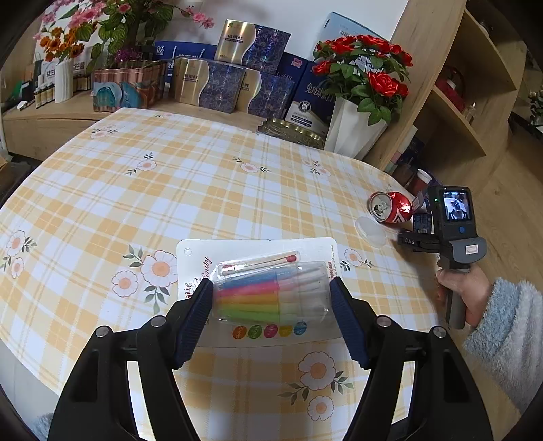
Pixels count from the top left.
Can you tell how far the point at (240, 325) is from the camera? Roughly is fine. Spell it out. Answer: twelve centimetres
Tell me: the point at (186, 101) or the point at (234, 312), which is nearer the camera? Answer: the point at (234, 312)
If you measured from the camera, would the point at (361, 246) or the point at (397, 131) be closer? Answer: the point at (361, 246)
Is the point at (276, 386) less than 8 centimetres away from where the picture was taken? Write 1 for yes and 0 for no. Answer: 0
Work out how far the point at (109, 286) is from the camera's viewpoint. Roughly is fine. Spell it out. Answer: fourteen centimetres
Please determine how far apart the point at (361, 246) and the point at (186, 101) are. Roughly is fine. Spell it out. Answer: sixty-seven centimetres
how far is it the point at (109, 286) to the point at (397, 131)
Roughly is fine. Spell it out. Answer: sixty-nine centimetres
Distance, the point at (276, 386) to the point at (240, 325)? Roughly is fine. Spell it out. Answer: seven centimetres
